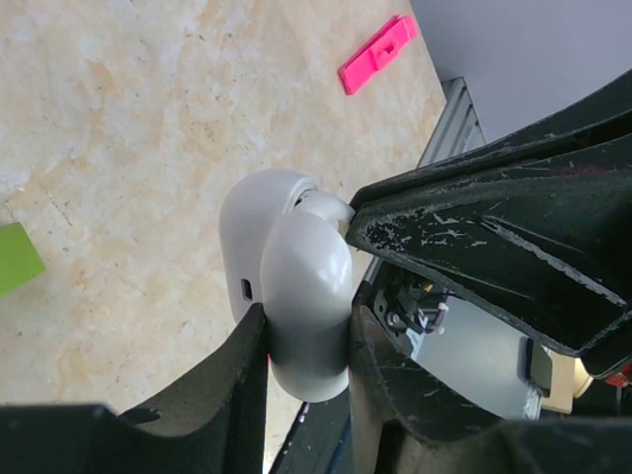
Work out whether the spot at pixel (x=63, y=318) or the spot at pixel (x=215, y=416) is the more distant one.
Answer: spot at pixel (x=63, y=318)
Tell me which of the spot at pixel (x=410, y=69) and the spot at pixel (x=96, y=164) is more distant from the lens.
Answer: spot at pixel (x=410, y=69)
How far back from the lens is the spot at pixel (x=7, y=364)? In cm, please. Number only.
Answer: 24.1
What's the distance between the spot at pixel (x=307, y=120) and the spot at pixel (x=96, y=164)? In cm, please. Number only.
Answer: 20.4
